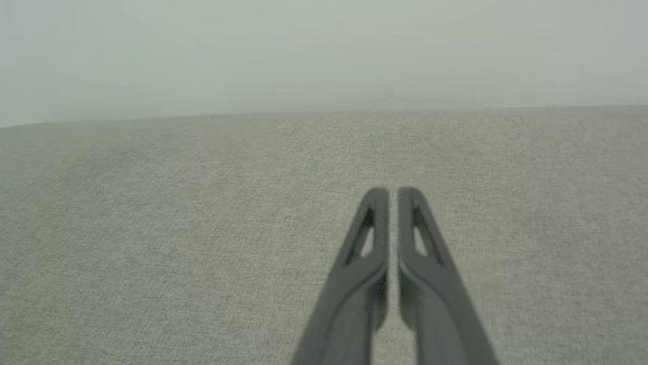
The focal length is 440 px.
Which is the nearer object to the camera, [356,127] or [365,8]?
[356,127]

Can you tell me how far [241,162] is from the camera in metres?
0.431

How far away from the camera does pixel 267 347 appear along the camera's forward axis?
0.842 feet

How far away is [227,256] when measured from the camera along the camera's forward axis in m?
0.323

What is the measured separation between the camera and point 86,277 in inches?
13.30

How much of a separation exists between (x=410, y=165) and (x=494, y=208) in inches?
3.55

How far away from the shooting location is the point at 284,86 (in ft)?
2.300

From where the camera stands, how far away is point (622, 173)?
0.313 metres

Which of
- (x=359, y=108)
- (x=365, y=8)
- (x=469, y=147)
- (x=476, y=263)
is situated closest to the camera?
(x=476, y=263)

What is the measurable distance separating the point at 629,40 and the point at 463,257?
0.458m

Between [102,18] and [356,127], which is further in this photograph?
[102,18]

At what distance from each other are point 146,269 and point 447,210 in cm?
22.3

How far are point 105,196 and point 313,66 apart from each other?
0.359 meters

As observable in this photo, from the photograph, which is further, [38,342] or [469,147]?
[469,147]

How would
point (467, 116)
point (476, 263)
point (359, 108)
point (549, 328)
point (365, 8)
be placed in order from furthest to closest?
point (359, 108)
point (365, 8)
point (467, 116)
point (476, 263)
point (549, 328)

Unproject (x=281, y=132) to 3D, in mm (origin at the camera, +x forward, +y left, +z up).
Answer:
(480, 46, 56)

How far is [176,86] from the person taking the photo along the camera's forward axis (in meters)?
0.763

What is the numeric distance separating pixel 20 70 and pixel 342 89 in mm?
604

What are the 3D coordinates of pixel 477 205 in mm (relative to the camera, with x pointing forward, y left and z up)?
(314, -116, -17)

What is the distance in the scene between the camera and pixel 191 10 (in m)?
0.671

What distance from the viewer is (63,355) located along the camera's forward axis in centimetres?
28.7

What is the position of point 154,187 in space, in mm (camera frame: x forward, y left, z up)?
(420, 154, -4)

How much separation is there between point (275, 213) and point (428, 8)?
0.382 m
